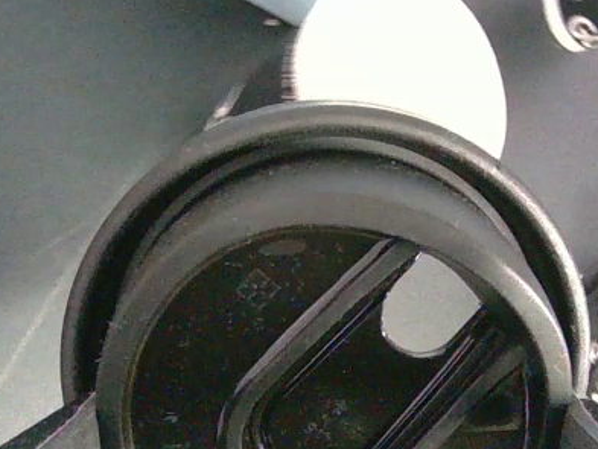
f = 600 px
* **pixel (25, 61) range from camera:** 0.238 m
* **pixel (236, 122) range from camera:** 0.092 m
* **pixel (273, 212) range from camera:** 0.082 m
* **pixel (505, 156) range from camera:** 0.406 m
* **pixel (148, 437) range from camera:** 0.091 m
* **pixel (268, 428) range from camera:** 0.094 m
